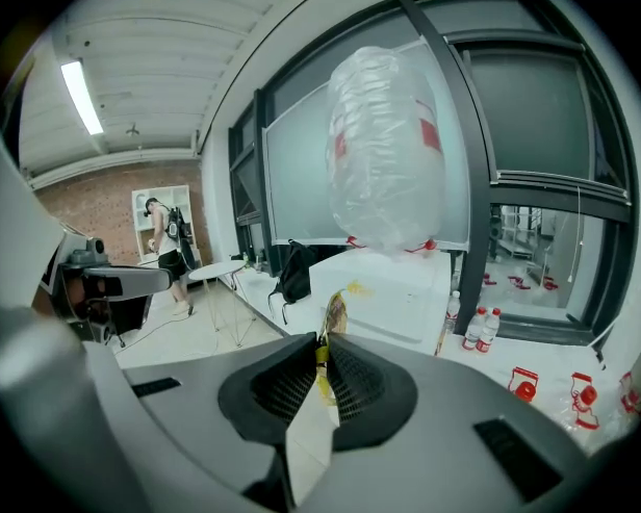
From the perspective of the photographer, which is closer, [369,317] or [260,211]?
[369,317]

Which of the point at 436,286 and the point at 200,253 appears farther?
the point at 200,253

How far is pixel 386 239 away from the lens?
11.25 inches

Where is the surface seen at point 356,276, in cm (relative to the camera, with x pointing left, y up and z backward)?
(-7.1, -3.9, -30.5)

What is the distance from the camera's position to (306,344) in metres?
0.10

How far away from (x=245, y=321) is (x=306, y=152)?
5.917 feet

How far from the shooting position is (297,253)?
3.899ft

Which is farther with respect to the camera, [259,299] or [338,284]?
[259,299]

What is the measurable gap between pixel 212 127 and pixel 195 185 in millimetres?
1304

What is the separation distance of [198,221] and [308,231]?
273.4 centimetres

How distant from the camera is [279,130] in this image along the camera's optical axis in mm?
1300

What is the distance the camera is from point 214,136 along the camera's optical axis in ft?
6.05

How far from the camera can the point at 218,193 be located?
204.6 cm

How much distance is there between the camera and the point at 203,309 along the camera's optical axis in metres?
1.85

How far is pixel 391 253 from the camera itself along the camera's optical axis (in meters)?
0.33

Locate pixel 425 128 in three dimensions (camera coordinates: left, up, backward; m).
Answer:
(-0.199, 0.243, -0.215)

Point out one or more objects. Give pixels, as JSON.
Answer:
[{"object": "yellow packet", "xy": [336, 314]}]

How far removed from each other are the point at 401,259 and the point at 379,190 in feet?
0.52
